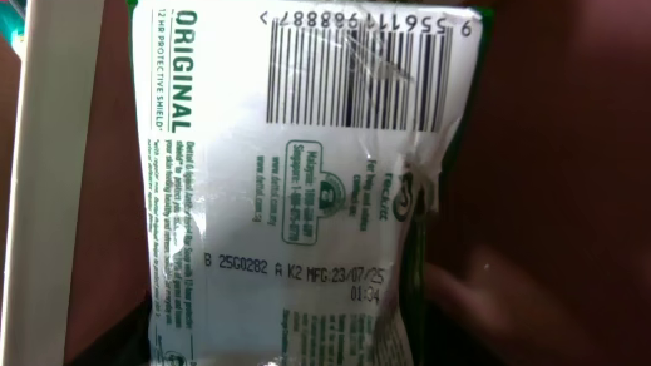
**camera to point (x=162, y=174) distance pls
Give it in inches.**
2.6 inches

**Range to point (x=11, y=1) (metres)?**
0.188 metres

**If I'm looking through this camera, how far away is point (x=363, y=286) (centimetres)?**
6.9 centimetres

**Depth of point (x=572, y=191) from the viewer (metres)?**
0.114 metres

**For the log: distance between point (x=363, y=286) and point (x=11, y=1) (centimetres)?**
22.7 centimetres

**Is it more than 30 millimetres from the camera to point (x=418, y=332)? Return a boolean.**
true

